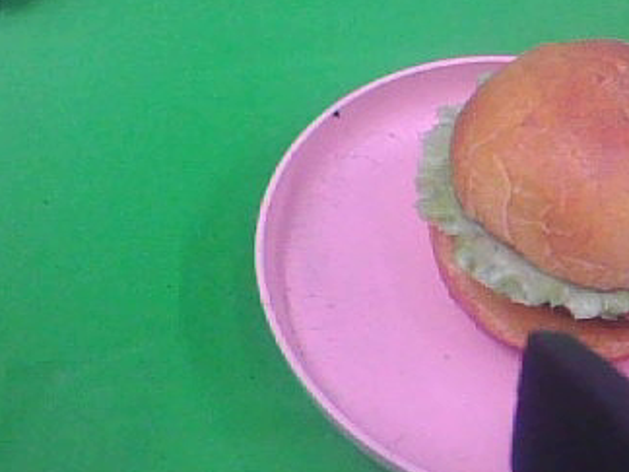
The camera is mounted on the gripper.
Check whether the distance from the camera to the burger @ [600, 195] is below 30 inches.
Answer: Yep
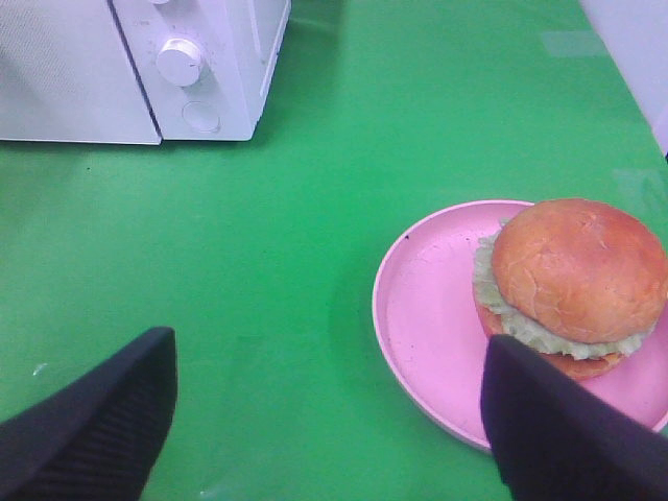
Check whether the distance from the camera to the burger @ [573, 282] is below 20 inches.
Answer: Yep
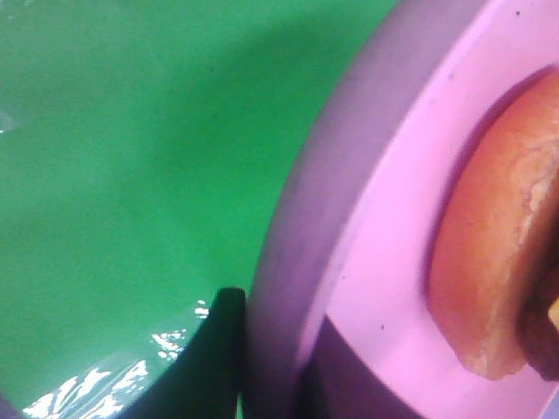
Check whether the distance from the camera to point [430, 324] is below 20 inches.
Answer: Yep
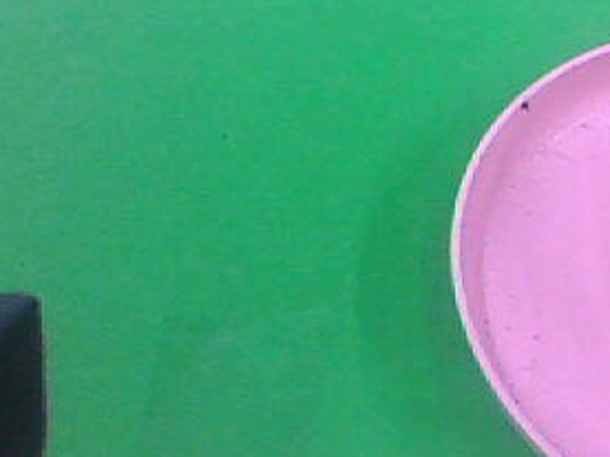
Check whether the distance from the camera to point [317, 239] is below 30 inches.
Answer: Yep
